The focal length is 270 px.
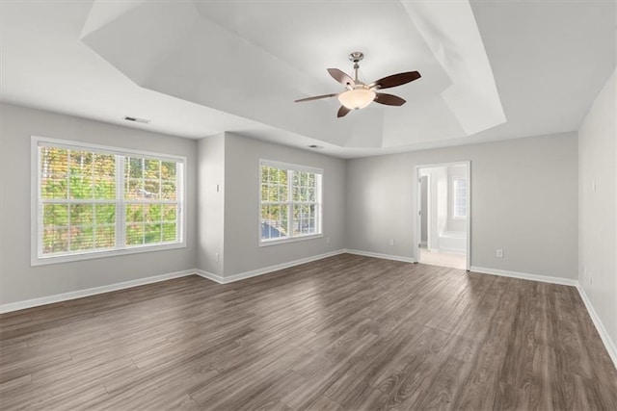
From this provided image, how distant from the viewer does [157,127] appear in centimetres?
417

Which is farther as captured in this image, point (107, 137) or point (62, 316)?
point (107, 137)

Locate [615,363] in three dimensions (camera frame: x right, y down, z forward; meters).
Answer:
(2.43, 1.25, 2.18)

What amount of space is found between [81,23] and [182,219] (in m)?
3.29

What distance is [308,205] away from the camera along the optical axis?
6.24 metres

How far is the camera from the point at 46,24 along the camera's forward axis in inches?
75.2

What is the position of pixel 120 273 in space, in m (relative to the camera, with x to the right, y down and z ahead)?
(-2.78, 1.01, 4.07)

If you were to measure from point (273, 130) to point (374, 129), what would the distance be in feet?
6.80

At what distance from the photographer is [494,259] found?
4965 millimetres

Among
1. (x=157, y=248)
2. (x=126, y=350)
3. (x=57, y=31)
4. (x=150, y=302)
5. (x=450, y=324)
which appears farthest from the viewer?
(x=157, y=248)

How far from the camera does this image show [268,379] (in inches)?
79.3

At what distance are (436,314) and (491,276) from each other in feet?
7.60

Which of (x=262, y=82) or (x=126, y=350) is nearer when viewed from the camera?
(x=126, y=350)

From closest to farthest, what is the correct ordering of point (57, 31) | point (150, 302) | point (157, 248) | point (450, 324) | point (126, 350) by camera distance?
1. point (57, 31)
2. point (126, 350)
3. point (450, 324)
4. point (150, 302)
5. point (157, 248)

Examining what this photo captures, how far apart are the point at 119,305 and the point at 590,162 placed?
600 centimetres

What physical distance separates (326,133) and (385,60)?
1.85 metres

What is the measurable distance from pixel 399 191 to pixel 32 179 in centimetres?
609

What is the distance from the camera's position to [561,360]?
2.25m

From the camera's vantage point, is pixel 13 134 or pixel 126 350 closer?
pixel 126 350

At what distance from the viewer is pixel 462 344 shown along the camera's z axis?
2.52 m

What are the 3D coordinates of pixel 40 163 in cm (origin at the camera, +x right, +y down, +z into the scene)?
(-336, -53, 345)

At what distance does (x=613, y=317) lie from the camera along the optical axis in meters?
2.35

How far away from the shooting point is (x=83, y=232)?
3.79 metres
